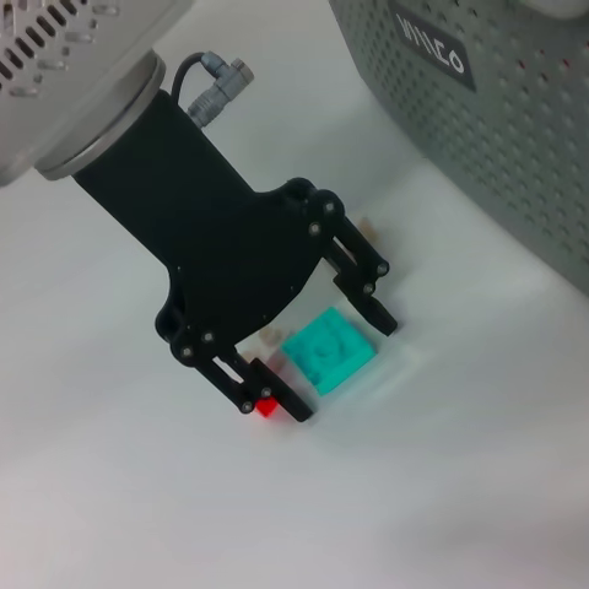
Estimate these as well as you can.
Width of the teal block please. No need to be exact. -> A gripper closing on the teal block needs an opening of about 3 cm.
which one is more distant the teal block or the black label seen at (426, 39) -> Ranking the teal block and the black label seen at (426, 39) by depth, the farther comes out as the teal block.
